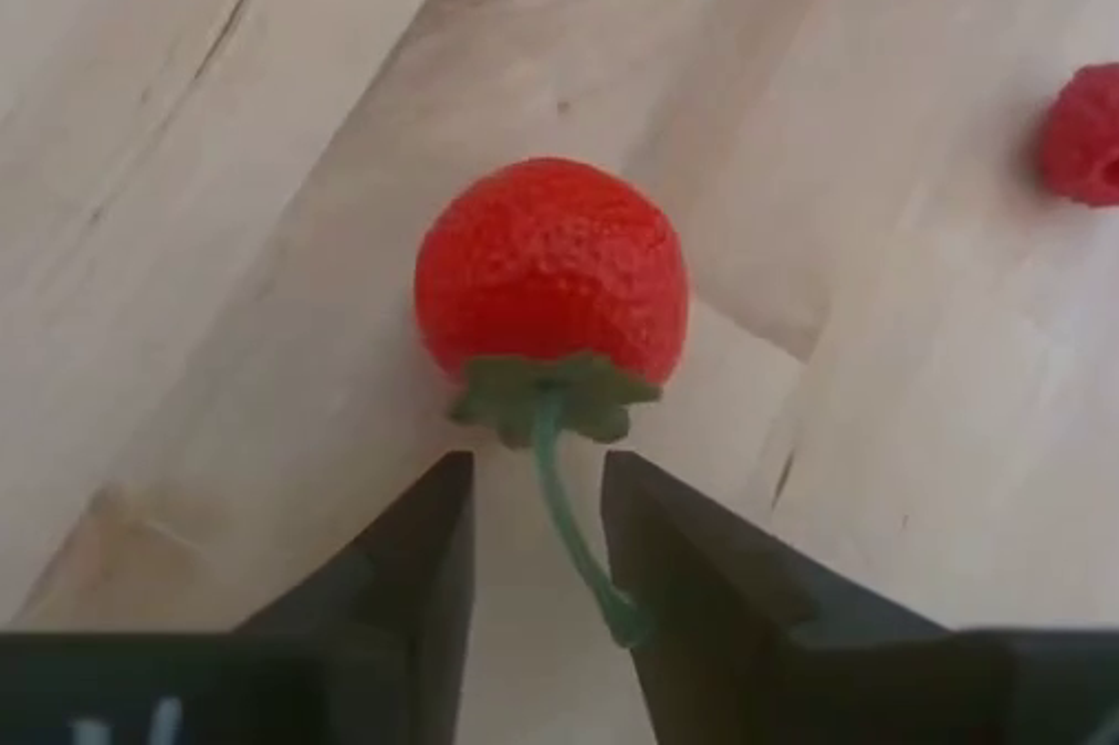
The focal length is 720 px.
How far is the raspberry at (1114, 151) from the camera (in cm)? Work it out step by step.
Physical size ≈ 2.5 cm
Opposite edges: (1114, 65), (1114, 206)
Size in the image = 206 − 65 = 141 px
Depth = focal length × physical size ÷ size in the image = 720 × 2.5 ÷ 141 = 12.8 cm
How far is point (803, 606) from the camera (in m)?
0.06
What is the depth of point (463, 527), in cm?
8.4
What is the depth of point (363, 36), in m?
0.13
